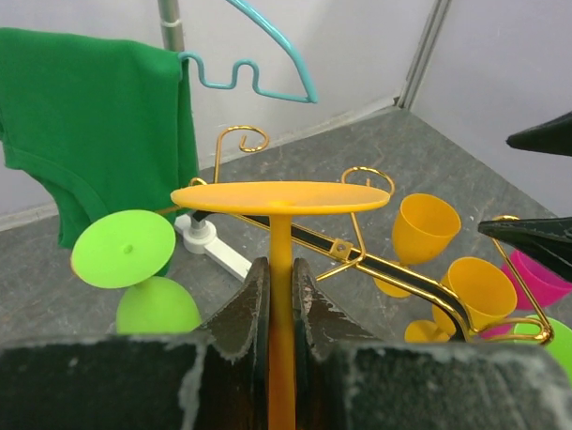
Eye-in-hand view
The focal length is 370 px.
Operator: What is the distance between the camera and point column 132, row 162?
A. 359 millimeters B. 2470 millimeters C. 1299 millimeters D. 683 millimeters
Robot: A
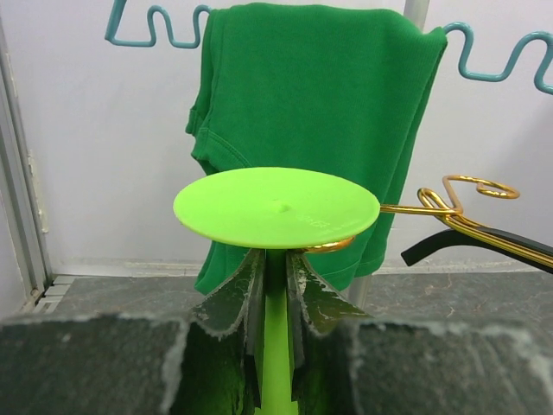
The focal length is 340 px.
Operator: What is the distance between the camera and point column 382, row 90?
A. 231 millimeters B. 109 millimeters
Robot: A
